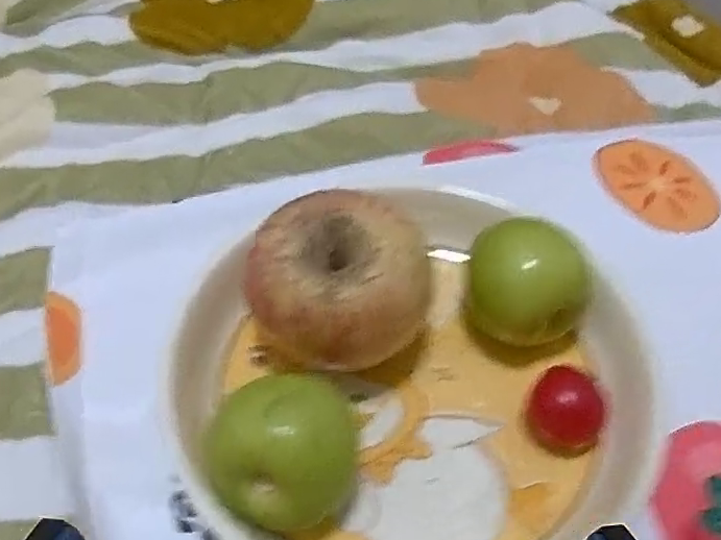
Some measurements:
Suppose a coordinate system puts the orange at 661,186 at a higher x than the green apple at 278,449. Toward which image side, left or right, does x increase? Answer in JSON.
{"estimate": "right"}
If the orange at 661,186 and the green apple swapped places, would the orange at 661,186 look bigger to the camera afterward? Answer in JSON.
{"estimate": "yes"}
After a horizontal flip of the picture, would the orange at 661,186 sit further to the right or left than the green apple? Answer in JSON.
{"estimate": "left"}
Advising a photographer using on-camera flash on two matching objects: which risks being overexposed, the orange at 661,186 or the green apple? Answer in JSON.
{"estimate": "the green apple"}
